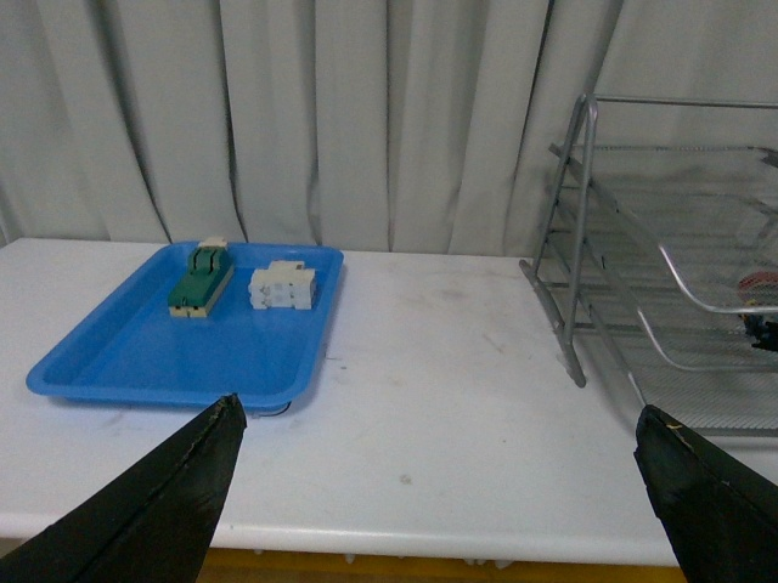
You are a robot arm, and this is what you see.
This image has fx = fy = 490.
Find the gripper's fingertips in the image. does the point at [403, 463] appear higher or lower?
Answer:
lower
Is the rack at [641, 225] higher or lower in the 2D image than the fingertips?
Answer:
higher
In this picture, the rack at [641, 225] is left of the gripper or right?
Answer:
right
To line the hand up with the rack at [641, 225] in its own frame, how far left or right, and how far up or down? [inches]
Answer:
right: 7.6 inches, down: 2.9 inches
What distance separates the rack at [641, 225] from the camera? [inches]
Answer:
around 15.2 inches
